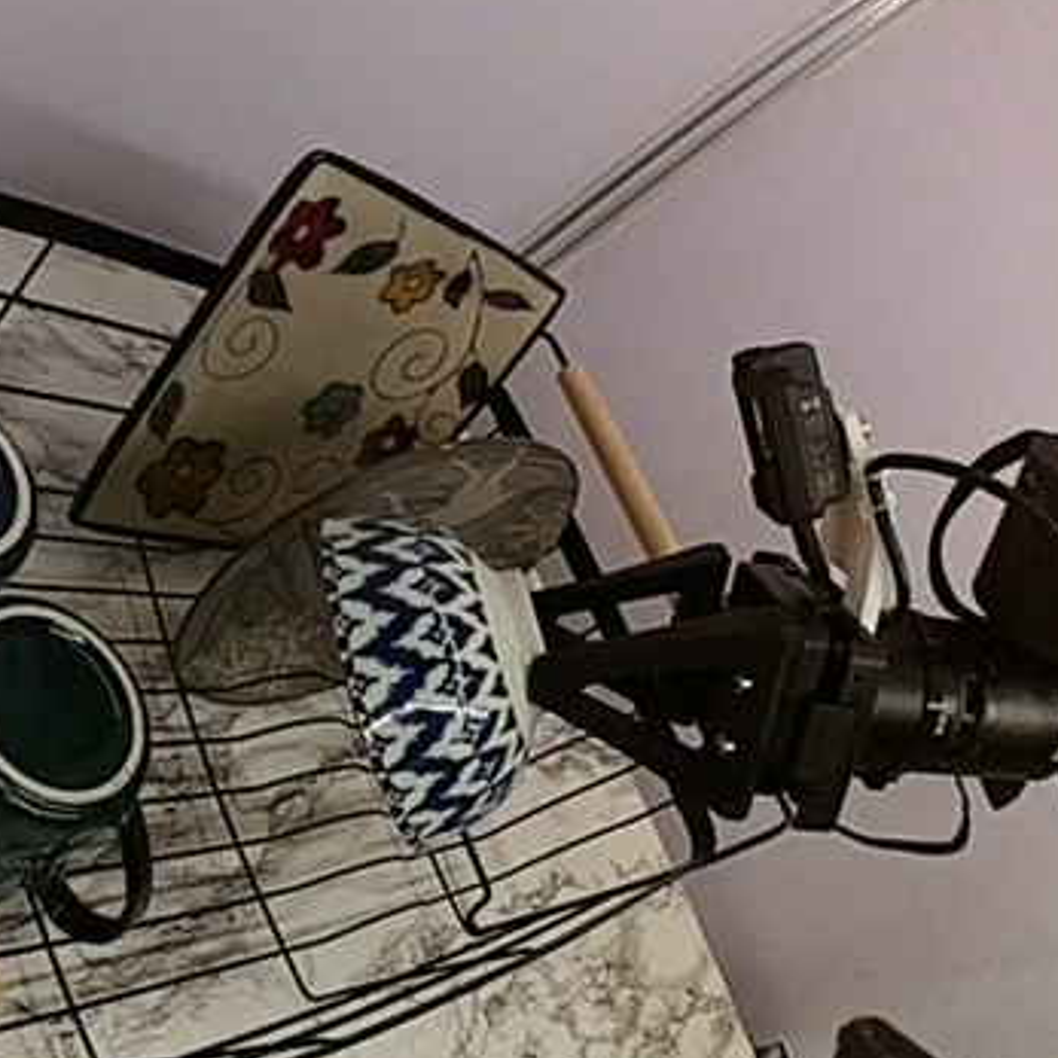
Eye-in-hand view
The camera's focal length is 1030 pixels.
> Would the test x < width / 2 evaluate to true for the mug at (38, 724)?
yes
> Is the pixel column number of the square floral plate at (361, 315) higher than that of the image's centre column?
no
